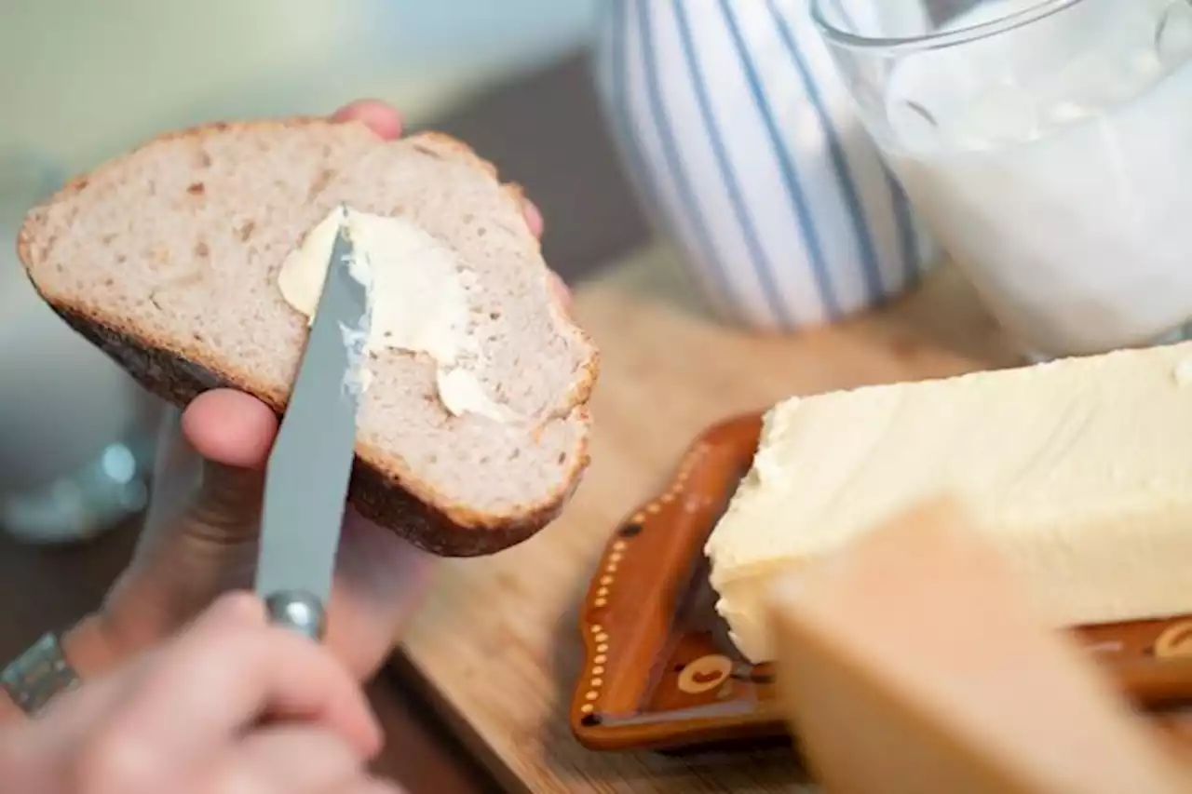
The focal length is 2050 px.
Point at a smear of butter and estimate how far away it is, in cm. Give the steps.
Location: (399, 298)
Opposite edges: (318, 224), (514, 415)
Size in the image = sqrt((514 - 318)**2 + (415 - 224)**2) = 274 px
Physical size ~ 6.8 cm
Distance = focal length * physical size / size in the image = 2050 * 6.8 / 274 = 50.9 cm
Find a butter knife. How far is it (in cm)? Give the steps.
Location: (314, 454)
Opposite edges: (285, 626), (345, 233)
Size in the image = sqrt((345 - 285)**2 + (626 - 233)**2) = 398 px
Physical size ~ 8.9 cm
Distance = focal length * physical size / size in the image = 2050 * 8.9 / 398 = 45.8 cm
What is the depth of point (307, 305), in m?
0.51
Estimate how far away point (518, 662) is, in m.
0.52
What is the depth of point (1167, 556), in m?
0.45
